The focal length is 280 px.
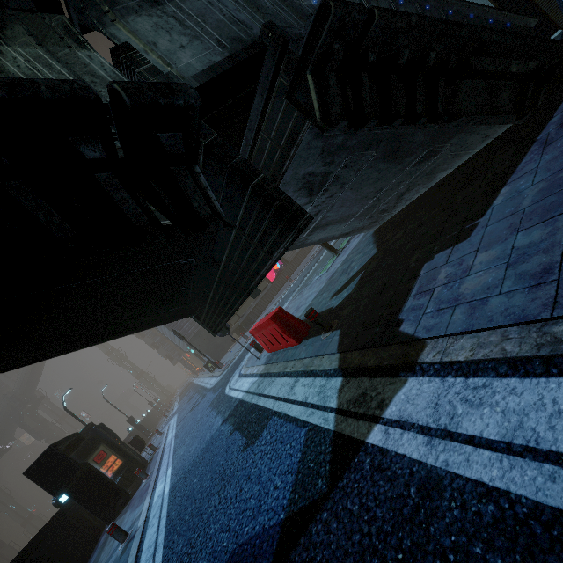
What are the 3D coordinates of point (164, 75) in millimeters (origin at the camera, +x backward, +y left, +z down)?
(-1979, 819, -1450)

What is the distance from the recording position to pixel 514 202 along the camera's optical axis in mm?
3180

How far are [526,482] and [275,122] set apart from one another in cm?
370

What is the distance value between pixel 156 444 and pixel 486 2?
25827mm

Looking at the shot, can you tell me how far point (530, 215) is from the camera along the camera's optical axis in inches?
110

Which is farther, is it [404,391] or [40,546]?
[40,546]

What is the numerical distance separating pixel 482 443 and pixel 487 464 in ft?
0.42

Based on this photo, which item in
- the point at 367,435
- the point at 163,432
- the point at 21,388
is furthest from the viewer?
the point at 21,388

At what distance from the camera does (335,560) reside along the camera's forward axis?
1.98 m

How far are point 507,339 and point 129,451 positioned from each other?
18.5 m

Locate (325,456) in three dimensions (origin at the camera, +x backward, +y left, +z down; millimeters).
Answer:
(-2898, -448, 1807)

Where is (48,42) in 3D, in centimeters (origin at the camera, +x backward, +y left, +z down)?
(-190, 157, -161)

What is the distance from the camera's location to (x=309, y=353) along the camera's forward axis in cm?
550

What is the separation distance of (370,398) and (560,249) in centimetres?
206

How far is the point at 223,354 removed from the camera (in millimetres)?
23891

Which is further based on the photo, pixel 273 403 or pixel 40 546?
pixel 40 546

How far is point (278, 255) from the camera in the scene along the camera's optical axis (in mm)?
2395

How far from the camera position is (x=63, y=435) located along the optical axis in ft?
170

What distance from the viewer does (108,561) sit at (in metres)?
7.41

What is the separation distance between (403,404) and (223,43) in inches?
139

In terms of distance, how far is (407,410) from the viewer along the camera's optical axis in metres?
2.40

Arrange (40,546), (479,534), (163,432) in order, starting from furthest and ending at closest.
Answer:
(163,432) > (40,546) > (479,534)

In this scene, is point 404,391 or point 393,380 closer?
point 404,391
